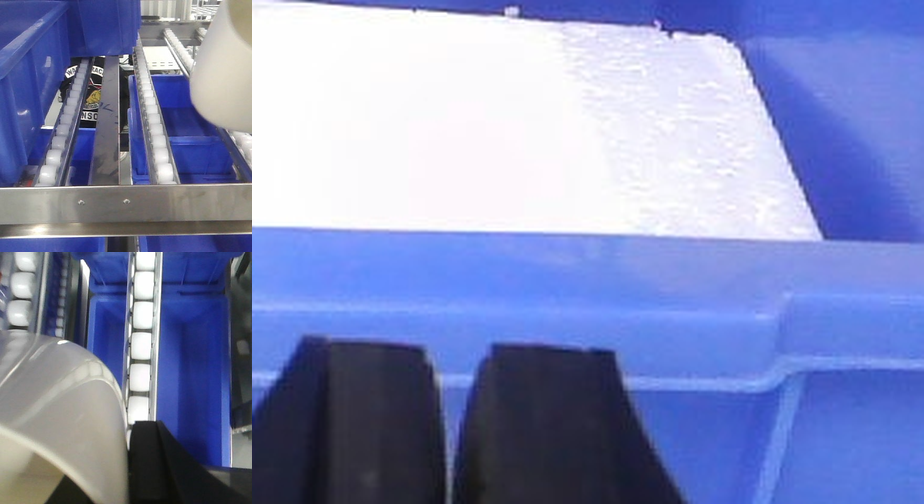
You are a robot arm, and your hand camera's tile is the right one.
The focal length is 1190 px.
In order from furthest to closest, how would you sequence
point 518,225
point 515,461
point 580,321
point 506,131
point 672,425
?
point 506,131 → point 518,225 → point 672,425 → point 580,321 → point 515,461

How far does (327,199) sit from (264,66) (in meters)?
0.105

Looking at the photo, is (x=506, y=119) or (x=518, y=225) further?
(x=506, y=119)

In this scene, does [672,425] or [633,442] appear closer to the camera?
[633,442]

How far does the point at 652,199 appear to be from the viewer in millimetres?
398

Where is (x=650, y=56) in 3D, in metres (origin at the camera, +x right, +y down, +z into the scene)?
(0.026, -0.081, 0.498)

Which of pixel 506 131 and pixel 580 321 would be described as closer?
pixel 580 321

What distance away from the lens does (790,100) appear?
45.6 centimetres

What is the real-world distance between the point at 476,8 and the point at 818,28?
0.261 metres

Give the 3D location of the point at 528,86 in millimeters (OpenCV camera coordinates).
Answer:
(-23, -64, 459)

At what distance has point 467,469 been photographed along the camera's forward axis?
10.2cm

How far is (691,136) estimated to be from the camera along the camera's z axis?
439 mm

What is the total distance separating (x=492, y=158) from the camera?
40.6 centimetres

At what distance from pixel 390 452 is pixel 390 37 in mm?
402

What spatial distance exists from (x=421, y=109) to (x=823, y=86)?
0.464ft

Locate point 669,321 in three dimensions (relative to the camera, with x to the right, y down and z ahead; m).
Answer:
(0.012, 0.010, 0.186)

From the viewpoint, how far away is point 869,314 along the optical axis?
7.84 inches

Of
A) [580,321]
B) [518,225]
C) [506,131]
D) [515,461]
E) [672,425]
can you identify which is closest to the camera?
[515,461]

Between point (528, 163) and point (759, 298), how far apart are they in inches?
8.82

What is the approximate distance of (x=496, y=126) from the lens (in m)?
0.428

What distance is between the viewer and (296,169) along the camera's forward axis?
1.251 feet

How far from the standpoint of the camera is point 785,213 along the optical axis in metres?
0.402

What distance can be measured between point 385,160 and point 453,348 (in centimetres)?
22.8
